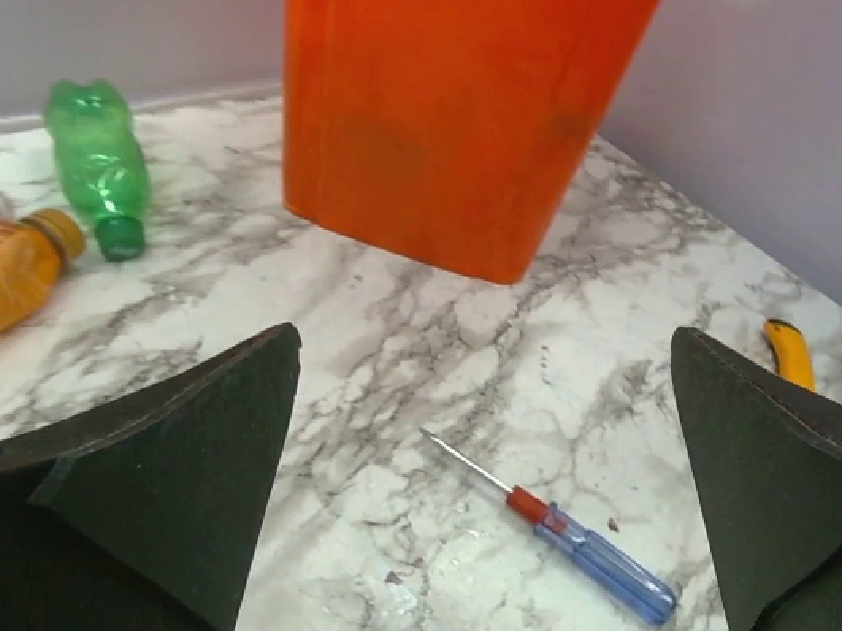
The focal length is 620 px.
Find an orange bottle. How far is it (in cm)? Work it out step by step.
Position in the image: (40, 243)
Edge pixels: (42, 210), (42, 306)
Size in pixels = 306 - 210 = 96 px
Real size ~ 6.6 cm
Depth = focal length * real size / size in pixels = 620 * 6.6 / 96 = 42.6 cm
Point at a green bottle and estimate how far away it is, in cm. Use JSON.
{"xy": [89, 121], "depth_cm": 47.3}
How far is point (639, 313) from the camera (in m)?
0.600
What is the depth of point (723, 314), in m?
0.642
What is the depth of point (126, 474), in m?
0.082
